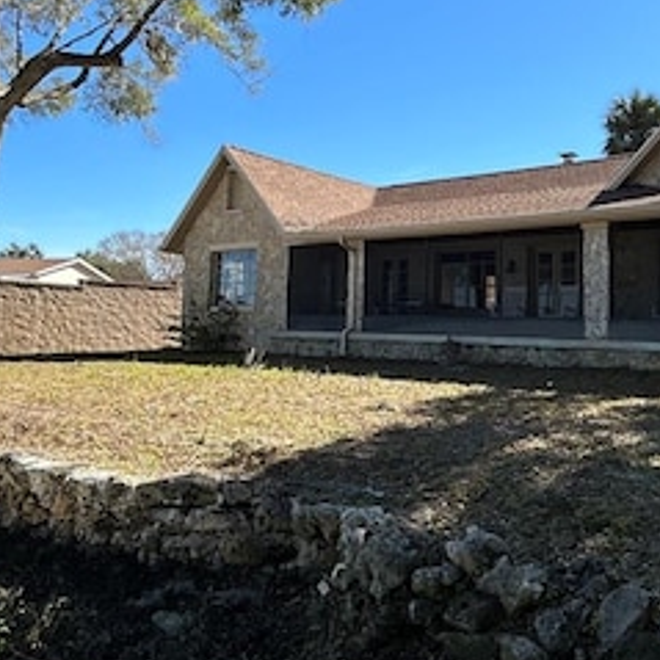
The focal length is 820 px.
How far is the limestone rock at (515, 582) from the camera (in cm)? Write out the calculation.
Edge pixels: (494, 565), (538, 602)
True span ≈ 25.8 cm
Apparent span = sqrt((538 - 494)^2 + (602 - 565)^2) = 57 px
Depth = focal length * true span / apparent span = 820 * 25.8 / 57 = 371.2 cm
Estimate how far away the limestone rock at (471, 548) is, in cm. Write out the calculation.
Edge pixels: (457, 568), (495, 534)
True span ≈ 24.7 cm
Apparent span = sqrt((495 - 457)^2 + (568 - 534)^2) = 51 px
Depth = focal length * true span / apparent span = 820 * 24.7 / 51 = 397.1 cm
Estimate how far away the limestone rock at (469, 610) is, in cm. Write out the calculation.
Edge pixels: (442, 614), (503, 614)
True span ≈ 28.0 cm
Apparent span = 503 - 442 = 61 px
Depth = focal length * true span / apparent span = 820 * 28.0 / 61 = 376.4 cm
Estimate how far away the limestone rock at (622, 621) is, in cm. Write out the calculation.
Edge pixels: (597, 640), (650, 592)
True span ≈ 28.7 cm
Apparent span = sqrt((650 - 597)^2 + (640 - 592)^2) = 72 px
Depth = focal length * true span / apparent span = 820 * 28.7 / 72 = 326.9 cm
